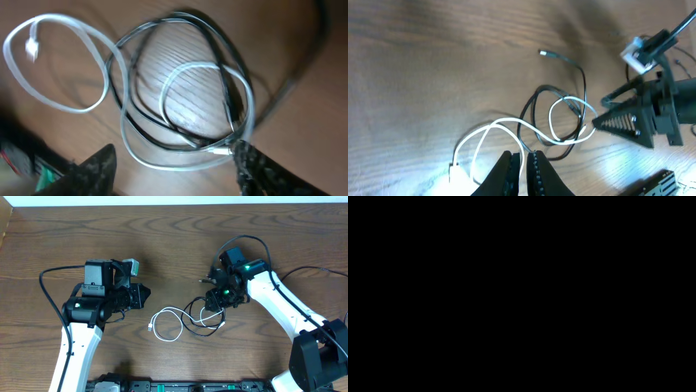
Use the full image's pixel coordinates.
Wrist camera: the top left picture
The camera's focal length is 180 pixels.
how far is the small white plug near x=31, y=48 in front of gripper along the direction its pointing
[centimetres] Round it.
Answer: about 17 cm
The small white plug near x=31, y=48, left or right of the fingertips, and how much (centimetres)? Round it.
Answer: left 19 cm
